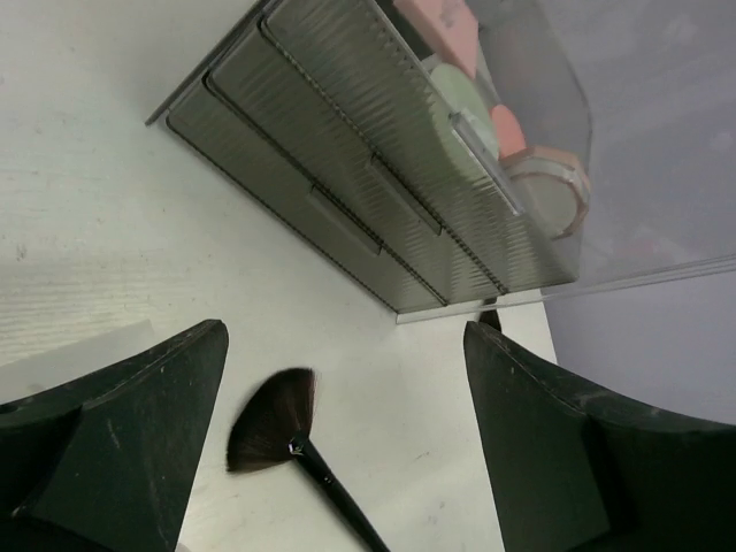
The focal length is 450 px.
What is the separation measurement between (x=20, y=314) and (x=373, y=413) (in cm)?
24.6

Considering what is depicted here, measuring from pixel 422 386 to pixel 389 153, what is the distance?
23.9 centimetres

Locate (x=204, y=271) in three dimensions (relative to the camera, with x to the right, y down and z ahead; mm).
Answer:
(-96, -5, 280)

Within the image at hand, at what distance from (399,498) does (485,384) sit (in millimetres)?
281

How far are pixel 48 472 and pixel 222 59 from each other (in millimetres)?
216

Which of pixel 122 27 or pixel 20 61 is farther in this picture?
pixel 122 27

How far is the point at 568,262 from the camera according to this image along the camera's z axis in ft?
0.96

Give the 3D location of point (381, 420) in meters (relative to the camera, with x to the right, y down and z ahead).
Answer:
(0.018, 0.114, 0.367)

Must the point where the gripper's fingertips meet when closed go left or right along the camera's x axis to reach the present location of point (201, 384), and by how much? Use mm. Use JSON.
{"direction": "left", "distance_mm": 40}

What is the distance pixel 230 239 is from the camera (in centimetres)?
29.9

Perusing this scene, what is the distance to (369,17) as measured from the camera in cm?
19.3

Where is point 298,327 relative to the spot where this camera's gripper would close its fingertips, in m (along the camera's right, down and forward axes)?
(-0.038, 0.017, 0.176)

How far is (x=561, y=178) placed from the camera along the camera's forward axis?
0.29 m

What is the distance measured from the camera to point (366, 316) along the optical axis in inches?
14.94

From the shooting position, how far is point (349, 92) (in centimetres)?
22.4

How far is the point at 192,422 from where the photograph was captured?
0.12 m

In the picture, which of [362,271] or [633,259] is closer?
[633,259]

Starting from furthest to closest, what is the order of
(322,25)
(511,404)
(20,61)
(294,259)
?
(294,259) → (20,61) → (322,25) → (511,404)

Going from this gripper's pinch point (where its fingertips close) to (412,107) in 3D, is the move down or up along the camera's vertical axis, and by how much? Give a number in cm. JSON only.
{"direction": "up", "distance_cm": 10.2}

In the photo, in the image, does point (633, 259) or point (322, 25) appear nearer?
point (322, 25)

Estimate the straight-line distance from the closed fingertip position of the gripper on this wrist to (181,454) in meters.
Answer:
0.06

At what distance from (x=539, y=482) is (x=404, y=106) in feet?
0.61

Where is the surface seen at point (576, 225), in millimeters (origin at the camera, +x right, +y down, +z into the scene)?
(144, -36, 298)

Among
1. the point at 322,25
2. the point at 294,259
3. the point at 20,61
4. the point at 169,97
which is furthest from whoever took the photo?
the point at 294,259

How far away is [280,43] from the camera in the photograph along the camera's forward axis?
212mm

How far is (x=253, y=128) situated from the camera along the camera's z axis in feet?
0.85

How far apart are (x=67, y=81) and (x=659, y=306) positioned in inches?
27.85
